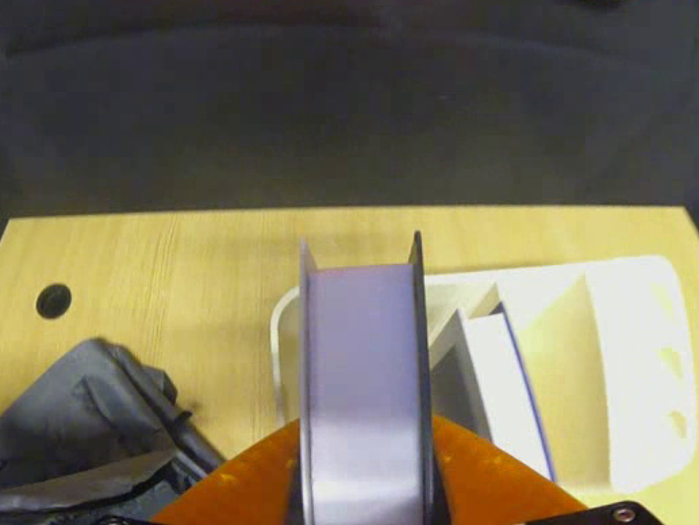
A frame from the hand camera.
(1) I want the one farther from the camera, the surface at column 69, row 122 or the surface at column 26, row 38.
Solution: surface at column 69, row 122
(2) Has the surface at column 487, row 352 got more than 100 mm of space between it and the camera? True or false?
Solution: True
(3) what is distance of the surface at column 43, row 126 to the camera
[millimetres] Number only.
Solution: 335
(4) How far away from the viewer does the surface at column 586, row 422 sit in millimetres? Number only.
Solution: 313
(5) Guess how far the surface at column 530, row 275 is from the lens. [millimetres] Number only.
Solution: 316
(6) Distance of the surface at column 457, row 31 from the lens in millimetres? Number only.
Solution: 273
